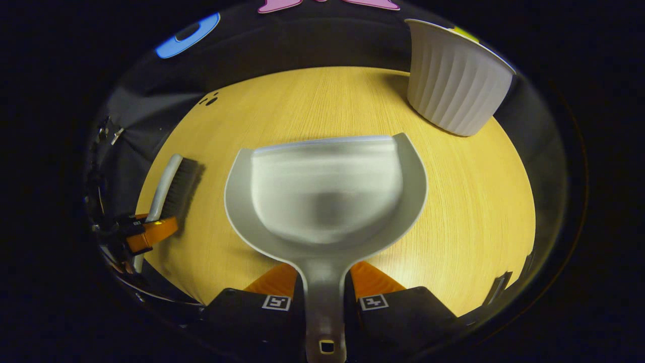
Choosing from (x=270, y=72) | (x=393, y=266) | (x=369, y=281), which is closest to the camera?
(x=369, y=281)

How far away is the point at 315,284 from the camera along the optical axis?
0.095 metres

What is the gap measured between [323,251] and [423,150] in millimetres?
200

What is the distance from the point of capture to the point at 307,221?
0.527 feet

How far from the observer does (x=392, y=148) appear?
17.1 centimetres

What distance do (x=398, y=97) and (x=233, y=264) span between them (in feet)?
1.370

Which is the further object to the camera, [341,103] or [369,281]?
[341,103]

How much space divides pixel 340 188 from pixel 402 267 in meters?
0.123

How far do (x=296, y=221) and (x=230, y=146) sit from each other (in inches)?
7.47

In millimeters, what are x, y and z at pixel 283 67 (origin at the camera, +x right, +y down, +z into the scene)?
(-114, -390, 337)

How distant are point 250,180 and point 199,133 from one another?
0.818 ft

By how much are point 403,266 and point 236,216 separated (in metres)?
0.184

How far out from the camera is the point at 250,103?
11.28 inches

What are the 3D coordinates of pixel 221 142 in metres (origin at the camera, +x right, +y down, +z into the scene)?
(-0.186, -0.090, 0.243)

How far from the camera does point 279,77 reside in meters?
0.331

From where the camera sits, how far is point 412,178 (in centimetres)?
14.5

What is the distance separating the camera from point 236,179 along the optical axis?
0.541ft

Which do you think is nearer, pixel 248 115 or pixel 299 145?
pixel 299 145

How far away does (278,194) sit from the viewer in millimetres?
176

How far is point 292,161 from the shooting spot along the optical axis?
0.185 m

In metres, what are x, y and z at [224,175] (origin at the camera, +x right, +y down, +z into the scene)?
(-0.149, -0.017, 0.211)

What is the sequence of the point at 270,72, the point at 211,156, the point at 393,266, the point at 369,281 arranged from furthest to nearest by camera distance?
1. the point at 270,72
2. the point at 211,156
3. the point at 393,266
4. the point at 369,281

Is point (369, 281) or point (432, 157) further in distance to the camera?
point (432, 157)
